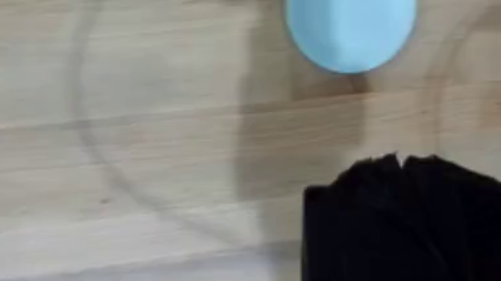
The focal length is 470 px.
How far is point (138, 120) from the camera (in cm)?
42.1
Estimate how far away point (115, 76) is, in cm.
41.1
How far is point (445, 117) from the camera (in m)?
0.455
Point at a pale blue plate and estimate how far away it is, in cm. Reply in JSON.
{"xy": [350, 4], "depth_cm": 41.7}
